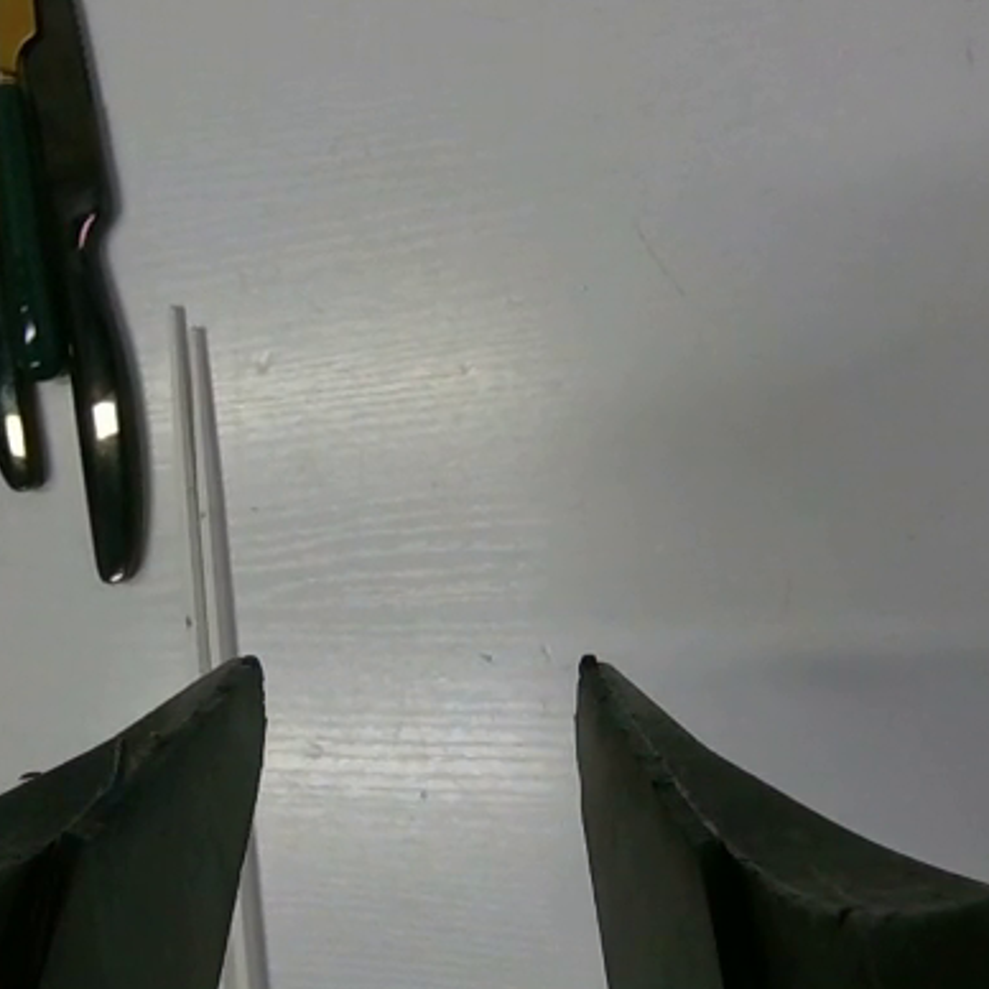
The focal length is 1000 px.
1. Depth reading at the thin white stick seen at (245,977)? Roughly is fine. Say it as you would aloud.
eleven inches
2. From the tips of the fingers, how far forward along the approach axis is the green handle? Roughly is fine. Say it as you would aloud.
seven inches
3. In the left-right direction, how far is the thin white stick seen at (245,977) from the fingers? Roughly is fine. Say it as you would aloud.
left: two inches
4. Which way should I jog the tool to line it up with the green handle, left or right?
left
